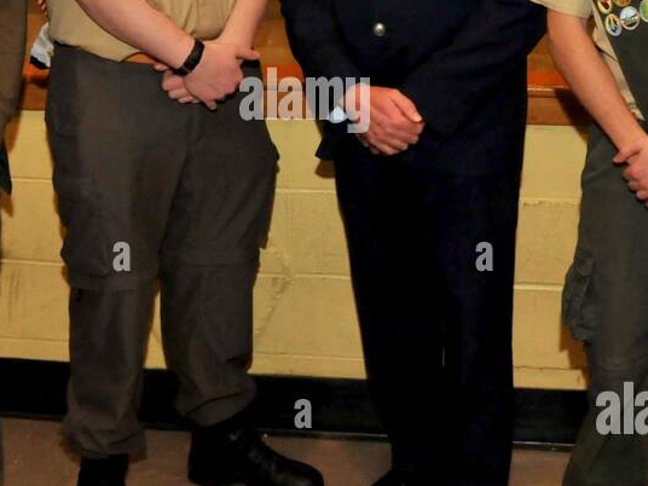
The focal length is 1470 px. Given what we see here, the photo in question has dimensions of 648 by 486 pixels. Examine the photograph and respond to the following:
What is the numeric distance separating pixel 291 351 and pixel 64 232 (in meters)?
0.75

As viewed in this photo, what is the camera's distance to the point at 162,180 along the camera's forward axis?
113 inches

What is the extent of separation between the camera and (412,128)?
8.83 ft

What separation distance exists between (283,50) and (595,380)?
1424 mm

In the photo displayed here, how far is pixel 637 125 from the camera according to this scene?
262 cm

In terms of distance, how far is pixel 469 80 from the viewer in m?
2.69

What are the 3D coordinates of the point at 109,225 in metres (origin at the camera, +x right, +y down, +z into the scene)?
(-0.42, -0.03, 2.85)

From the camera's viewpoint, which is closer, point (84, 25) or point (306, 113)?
point (84, 25)

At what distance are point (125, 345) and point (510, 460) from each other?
86 cm

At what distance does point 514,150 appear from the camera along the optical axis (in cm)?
280

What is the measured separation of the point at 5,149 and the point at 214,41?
48cm

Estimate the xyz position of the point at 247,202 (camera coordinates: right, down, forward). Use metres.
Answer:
(-0.16, -0.08, 2.99)

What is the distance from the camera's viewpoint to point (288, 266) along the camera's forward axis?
357 centimetres

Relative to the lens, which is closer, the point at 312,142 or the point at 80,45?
the point at 80,45

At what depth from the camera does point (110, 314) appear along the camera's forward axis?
290 cm

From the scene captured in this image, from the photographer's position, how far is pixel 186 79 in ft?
9.02

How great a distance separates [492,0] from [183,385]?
1.06 meters

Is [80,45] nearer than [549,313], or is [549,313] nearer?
[80,45]

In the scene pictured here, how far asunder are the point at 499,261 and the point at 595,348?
24cm

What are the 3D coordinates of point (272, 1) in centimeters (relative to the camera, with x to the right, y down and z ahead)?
(-16, -77, 467)

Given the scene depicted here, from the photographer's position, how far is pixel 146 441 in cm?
359
